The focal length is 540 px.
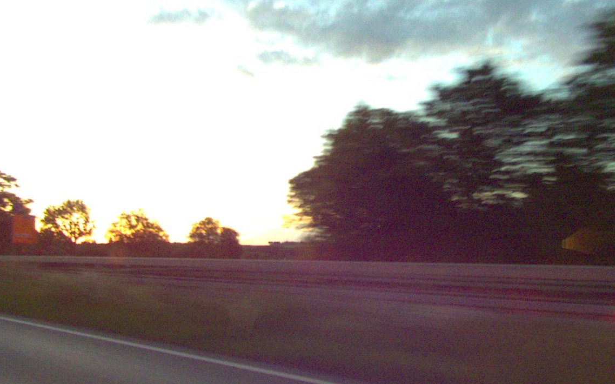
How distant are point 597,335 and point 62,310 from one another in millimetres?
9960

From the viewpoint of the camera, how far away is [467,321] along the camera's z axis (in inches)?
282

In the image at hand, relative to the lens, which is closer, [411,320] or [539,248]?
[411,320]

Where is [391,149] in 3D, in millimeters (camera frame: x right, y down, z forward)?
(3550, -1711, 23350)

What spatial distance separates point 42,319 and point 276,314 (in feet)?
16.8

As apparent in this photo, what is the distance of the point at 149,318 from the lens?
9.60 meters

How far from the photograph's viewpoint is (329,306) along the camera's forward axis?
28.9 feet

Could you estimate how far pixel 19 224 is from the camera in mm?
45942

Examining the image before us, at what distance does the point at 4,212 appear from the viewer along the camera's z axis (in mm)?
51611

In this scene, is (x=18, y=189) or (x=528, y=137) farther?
(x=18, y=189)

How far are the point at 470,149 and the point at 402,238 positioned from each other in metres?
4.77

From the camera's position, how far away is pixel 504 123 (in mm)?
21362

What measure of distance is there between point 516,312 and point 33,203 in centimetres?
5847

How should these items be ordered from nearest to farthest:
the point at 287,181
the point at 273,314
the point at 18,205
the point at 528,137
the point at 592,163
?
the point at 273,314 → the point at 592,163 → the point at 528,137 → the point at 287,181 → the point at 18,205

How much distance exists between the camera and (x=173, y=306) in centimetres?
972

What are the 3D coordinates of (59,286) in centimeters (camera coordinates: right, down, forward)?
(-592, 219, 1259)

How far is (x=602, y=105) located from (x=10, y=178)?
5606cm

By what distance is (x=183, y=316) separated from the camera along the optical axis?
9834 millimetres

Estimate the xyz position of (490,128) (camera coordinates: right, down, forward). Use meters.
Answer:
(6.79, -2.24, 20.71)

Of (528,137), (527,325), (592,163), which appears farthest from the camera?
(528,137)

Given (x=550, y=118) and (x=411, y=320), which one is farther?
(x=550, y=118)

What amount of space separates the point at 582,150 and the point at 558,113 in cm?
149

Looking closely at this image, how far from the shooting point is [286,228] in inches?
1320
